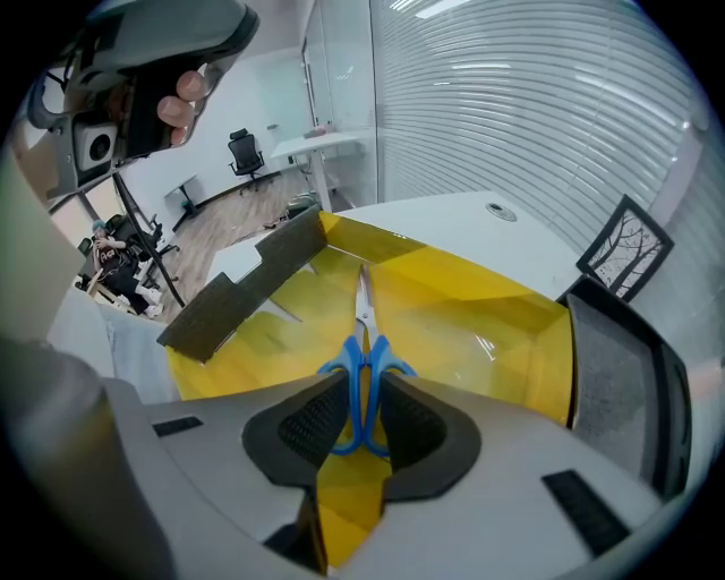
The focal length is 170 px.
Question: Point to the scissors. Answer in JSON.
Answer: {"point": [364, 330]}

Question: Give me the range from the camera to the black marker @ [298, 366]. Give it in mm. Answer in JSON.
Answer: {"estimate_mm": null}

